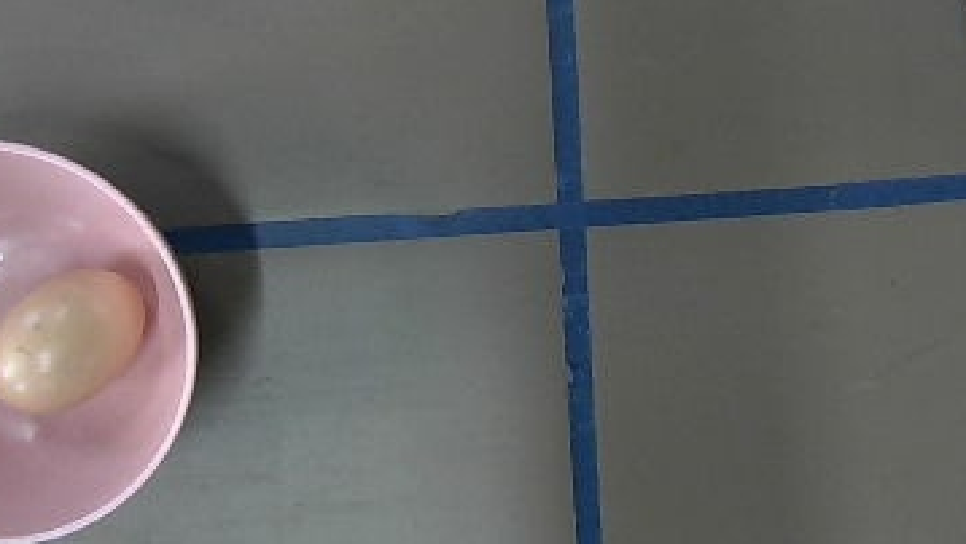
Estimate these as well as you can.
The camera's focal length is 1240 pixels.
<question>The egg at x=68, y=343: how wide, in centimeters?</question>
<answer>Approx. 4.2 cm.</answer>
<question>How long is the egg at x=68, y=343 in actual size, in centimeters?</question>
<answer>Approx. 6.1 cm.</answer>
